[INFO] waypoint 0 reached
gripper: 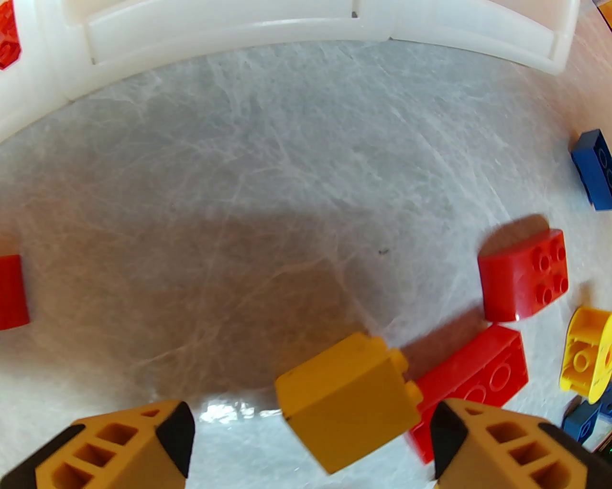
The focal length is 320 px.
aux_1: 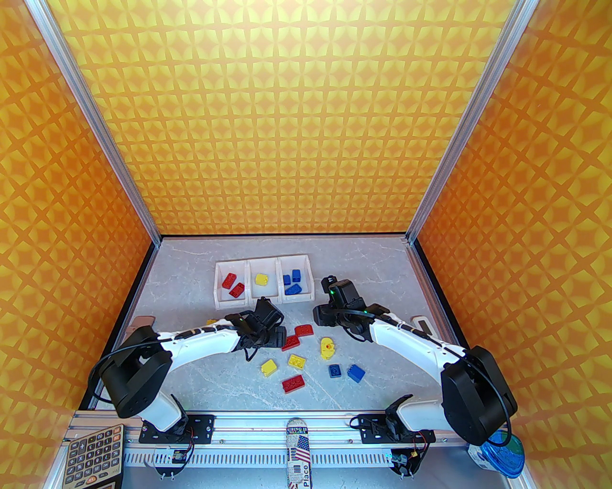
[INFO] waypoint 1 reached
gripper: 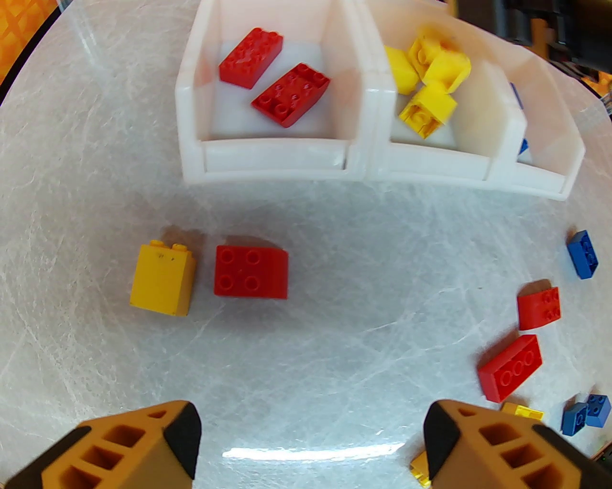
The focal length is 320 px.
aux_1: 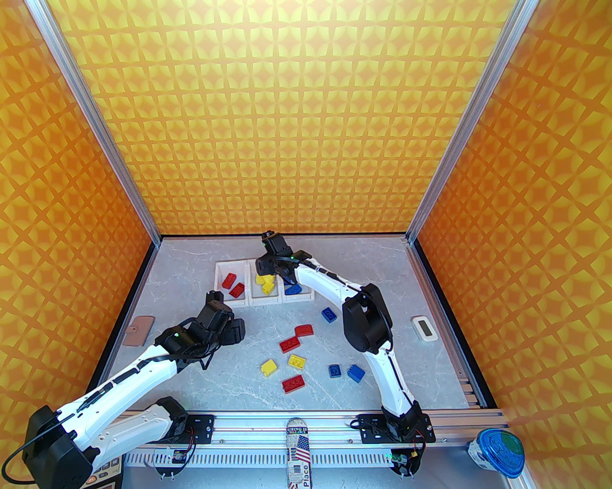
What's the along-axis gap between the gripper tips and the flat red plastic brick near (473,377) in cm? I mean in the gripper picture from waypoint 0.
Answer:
1.1 cm.
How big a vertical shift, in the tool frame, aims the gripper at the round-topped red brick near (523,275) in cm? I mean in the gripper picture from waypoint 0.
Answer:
Up: 2.3 cm.
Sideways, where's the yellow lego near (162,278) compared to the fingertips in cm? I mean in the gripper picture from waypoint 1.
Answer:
Left: 7.6 cm.
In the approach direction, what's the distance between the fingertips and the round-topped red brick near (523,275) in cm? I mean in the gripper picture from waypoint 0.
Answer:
3.4 cm.
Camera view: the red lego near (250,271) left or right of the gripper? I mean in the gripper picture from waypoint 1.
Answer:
Left.
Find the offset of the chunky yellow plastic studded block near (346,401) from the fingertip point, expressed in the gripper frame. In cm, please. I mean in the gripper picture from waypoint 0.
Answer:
Right: 1.8 cm, up: 0.2 cm, back: 0.1 cm.
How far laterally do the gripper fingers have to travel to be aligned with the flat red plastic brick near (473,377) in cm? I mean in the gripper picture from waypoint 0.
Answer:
Right: 7.4 cm.
